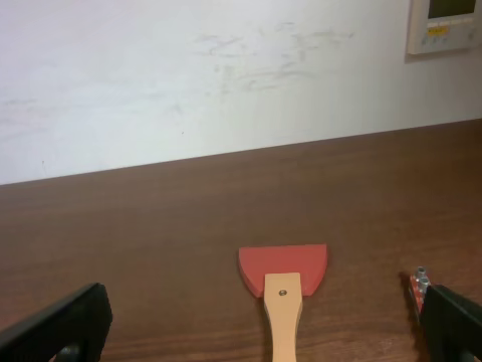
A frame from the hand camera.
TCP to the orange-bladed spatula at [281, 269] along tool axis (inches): 7.5
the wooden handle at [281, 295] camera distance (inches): 11.8
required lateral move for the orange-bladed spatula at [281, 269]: right
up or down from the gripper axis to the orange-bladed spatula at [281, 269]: down
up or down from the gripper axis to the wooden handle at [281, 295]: down
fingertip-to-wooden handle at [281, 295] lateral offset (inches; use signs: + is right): 0.7
